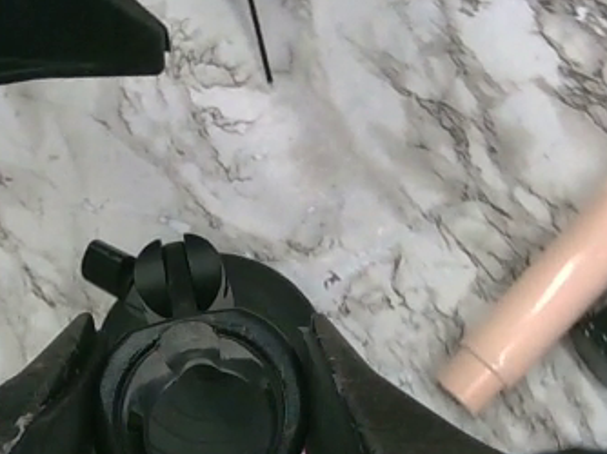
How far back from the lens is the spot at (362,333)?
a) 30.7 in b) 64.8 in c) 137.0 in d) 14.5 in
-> d) 14.5 in
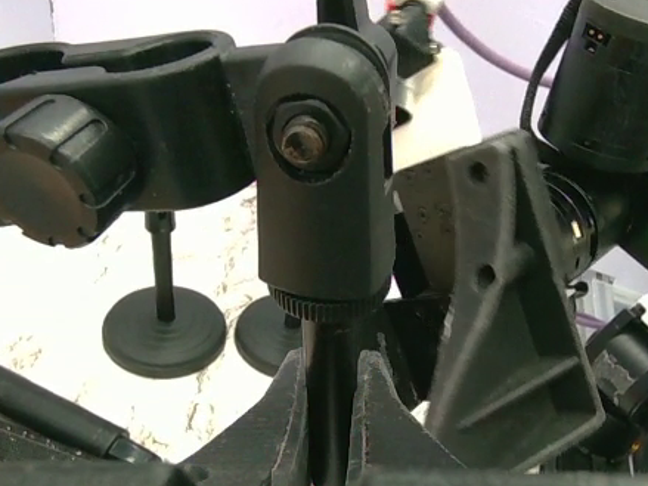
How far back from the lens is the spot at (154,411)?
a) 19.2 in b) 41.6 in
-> a) 19.2 in
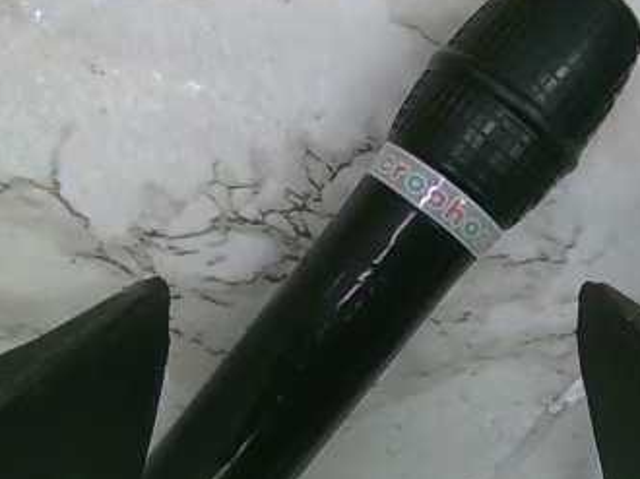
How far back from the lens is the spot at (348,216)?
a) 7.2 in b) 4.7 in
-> a) 7.2 in
